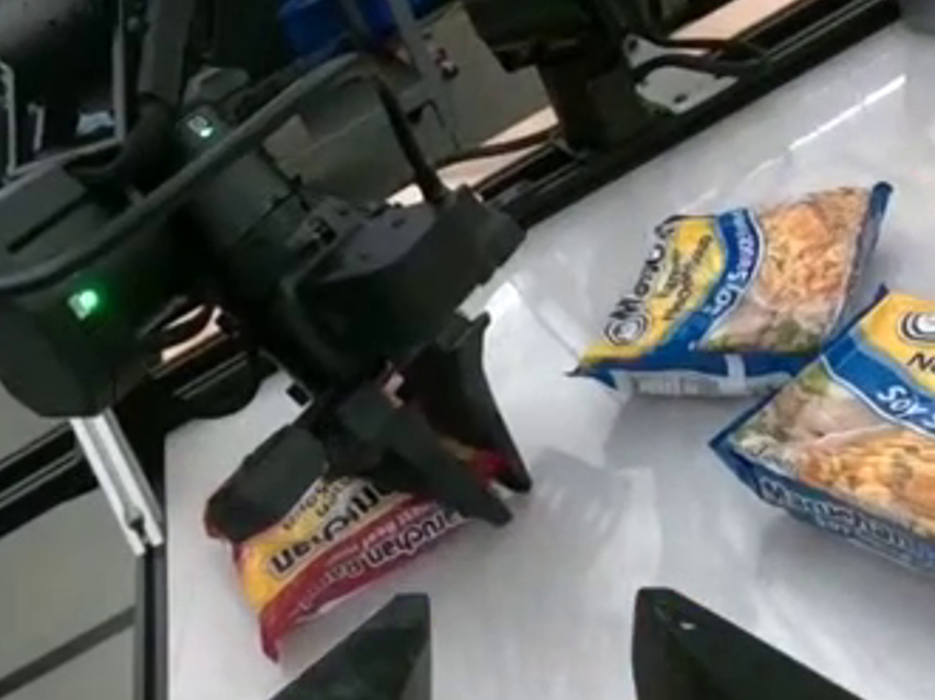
What about the red-trimmed Maruchan packet at pixel (347, 545), within 42 centimetres of the jaw tips?
Answer: Yes.
